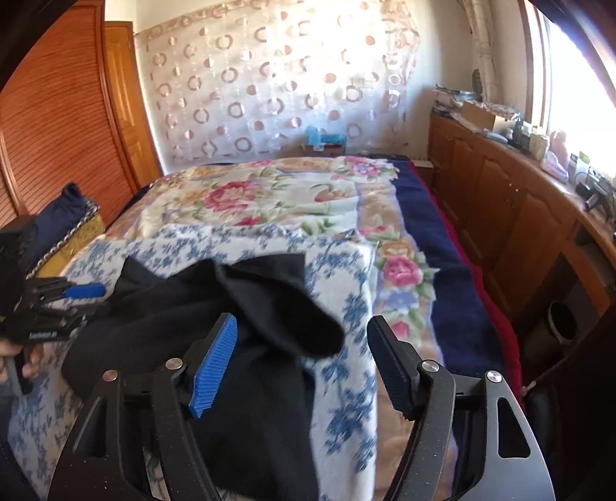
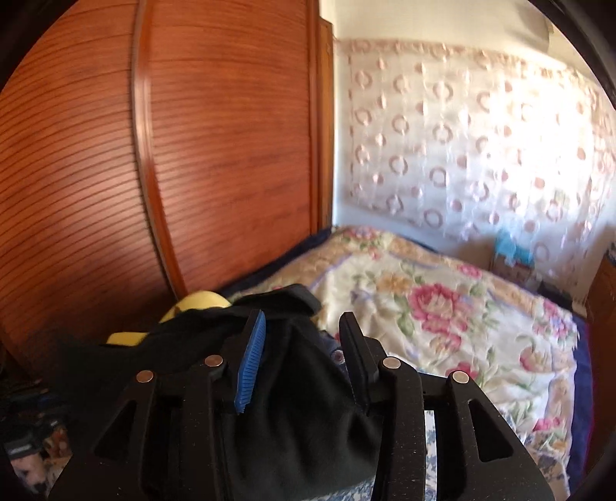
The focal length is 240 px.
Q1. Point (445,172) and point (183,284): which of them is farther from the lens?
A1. point (445,172)

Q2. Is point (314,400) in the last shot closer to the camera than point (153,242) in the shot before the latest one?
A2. yes

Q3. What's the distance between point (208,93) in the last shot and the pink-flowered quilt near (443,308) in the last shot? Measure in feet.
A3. 3.4

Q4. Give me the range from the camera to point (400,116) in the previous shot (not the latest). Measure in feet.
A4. 4.9

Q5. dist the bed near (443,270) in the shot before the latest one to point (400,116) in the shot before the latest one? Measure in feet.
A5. 5.0

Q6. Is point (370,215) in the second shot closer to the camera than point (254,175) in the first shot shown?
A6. no

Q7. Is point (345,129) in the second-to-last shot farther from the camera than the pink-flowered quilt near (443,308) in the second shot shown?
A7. yes

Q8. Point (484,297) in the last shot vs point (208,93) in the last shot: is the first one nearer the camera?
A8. no

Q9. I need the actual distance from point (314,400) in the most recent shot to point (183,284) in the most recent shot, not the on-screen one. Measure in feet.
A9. 2.2

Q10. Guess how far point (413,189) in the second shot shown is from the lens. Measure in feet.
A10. 5.1

